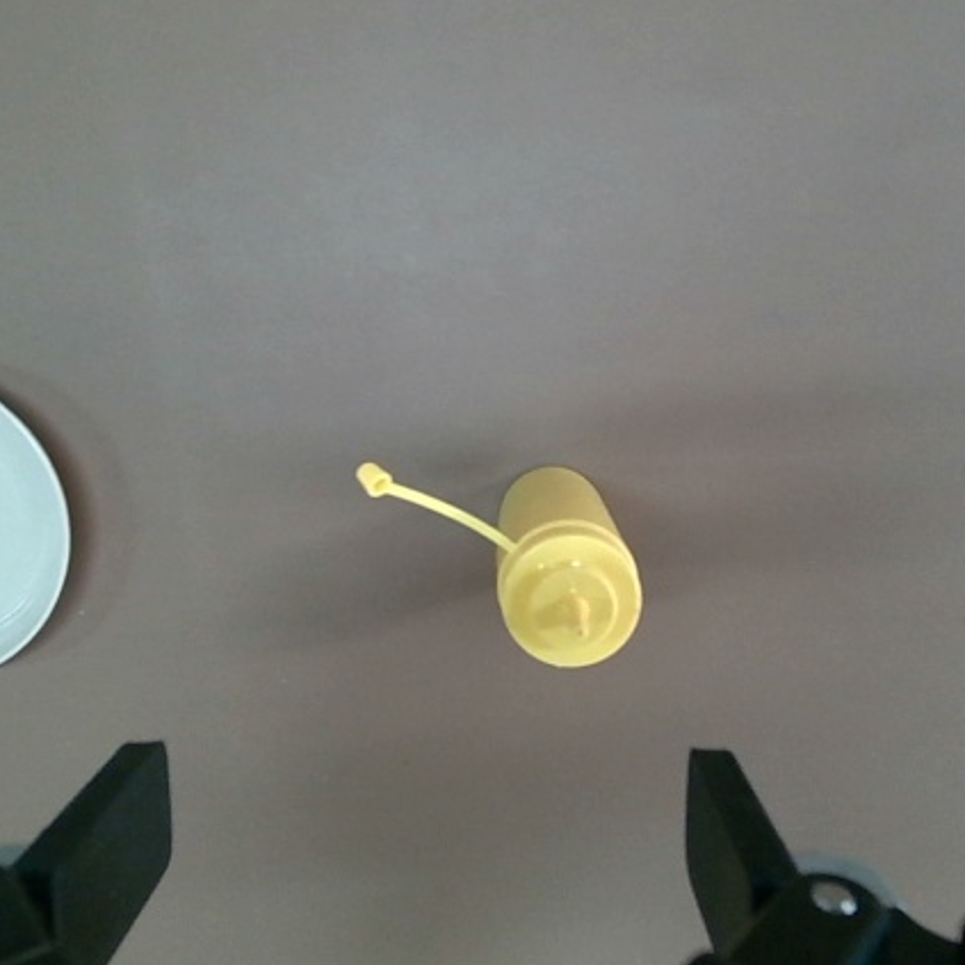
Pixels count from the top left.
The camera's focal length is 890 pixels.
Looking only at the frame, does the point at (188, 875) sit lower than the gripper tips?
Yes.
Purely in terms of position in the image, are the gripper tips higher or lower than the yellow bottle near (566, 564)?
The gripper tips are lower in the image.
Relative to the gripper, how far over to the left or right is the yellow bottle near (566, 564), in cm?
Approximately 4.5 cm right.
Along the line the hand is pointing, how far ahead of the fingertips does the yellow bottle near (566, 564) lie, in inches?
8.6 in more.
